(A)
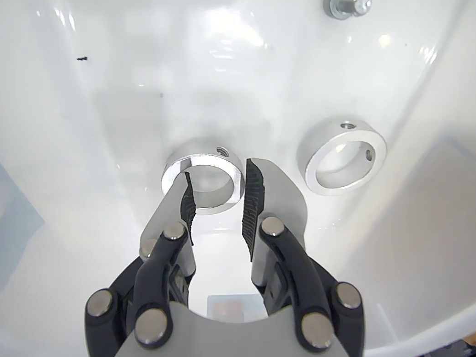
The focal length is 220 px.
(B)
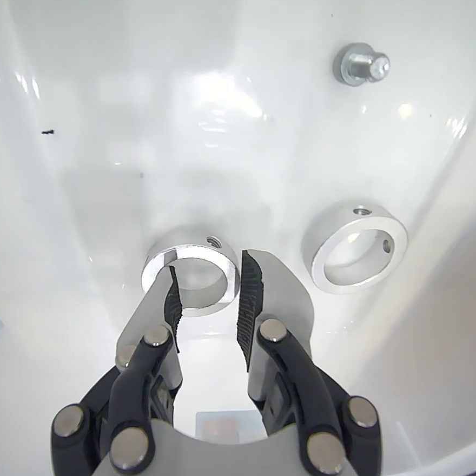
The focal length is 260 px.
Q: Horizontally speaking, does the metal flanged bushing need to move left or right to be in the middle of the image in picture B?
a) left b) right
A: a
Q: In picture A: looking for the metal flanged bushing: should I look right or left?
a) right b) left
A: a
